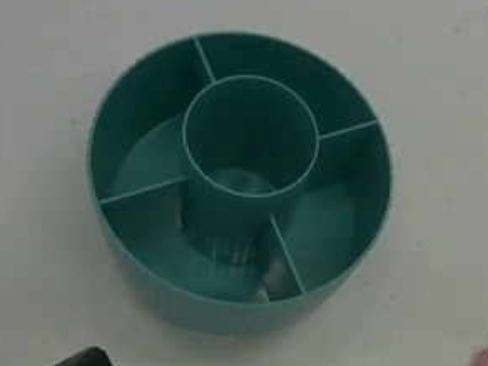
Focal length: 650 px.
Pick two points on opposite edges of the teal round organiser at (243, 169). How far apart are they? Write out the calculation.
Actual size ≈ 15.0 cm
Edges: (112, 253), (364, 102)
Apparent size = √((364 - 112)² + (253 - 102)²) = 294 px
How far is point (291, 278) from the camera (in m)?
0.310
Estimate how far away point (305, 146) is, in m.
0.314
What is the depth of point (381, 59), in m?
0.467
